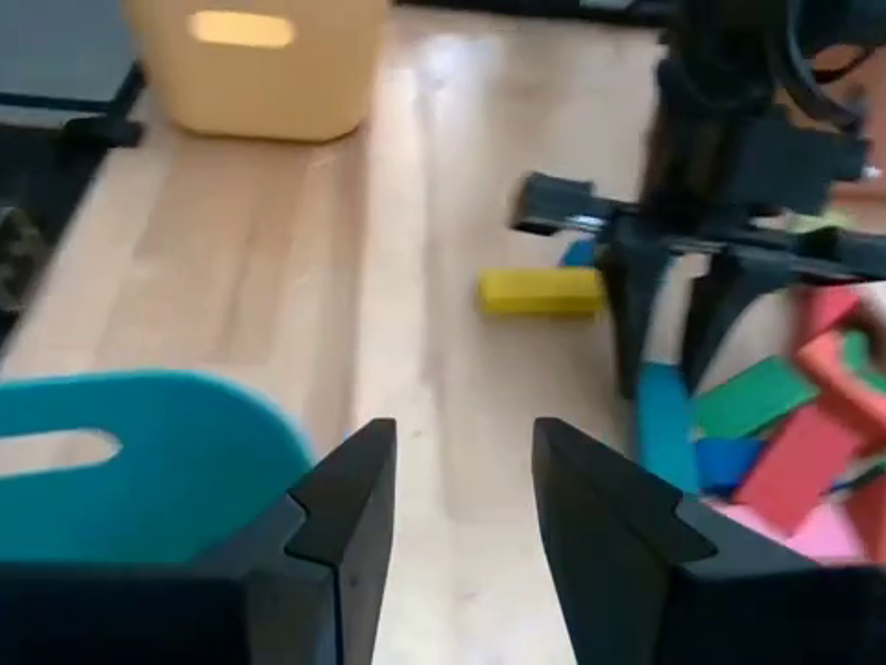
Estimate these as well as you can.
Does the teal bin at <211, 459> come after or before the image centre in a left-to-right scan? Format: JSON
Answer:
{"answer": "before"}
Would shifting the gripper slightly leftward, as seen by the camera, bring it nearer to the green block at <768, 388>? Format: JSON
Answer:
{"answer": "no"}
